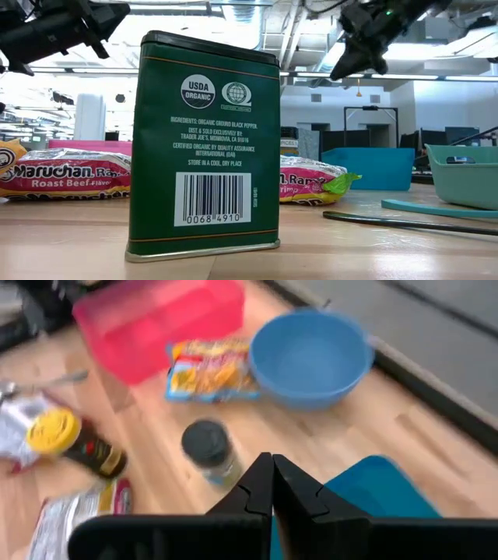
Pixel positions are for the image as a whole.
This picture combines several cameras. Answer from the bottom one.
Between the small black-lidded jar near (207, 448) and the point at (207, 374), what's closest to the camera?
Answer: small black-lidded jar near (207, 448)
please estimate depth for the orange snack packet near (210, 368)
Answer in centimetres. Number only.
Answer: 35.3
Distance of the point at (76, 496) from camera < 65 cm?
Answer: Yep
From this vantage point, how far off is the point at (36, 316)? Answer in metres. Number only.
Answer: 0.502
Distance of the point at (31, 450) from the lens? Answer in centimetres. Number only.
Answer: 33.8
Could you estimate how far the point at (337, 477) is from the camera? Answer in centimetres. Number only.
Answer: 24.1
